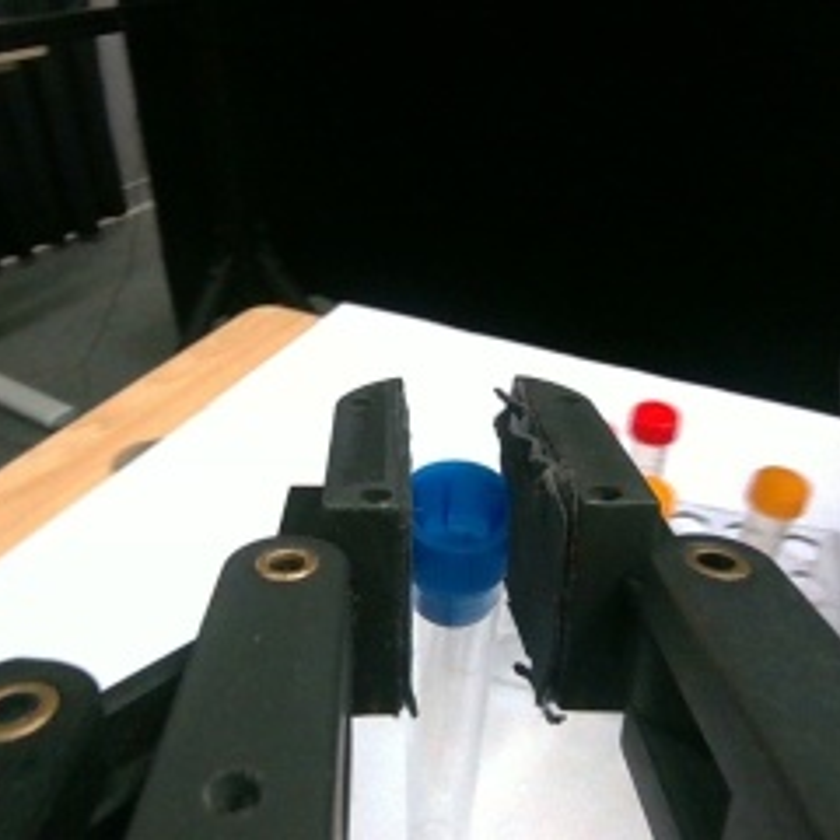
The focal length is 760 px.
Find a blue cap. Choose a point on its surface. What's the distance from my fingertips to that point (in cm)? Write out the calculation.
Where the fingertips would meet: at (449, 471), depth ~ 11.4 cm
Blue cap: at (460, 495), depth ~ 9.2 cm
Forward = object depth - fingertip depth = 9.2 - 11.4 = -2.2 cm
Right of the fingertips ~ 0.0 cm
Down from the fingertips ~ 0.1 cm
Total distance = sqrt(forward**2 + right**2 + down**2) = sqrt((-2.2)**2 + 0.0**2 + 0.1**2) = 2.2 cm
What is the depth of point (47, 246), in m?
2.398
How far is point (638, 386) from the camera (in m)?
0.573
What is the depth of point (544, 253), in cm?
119.4
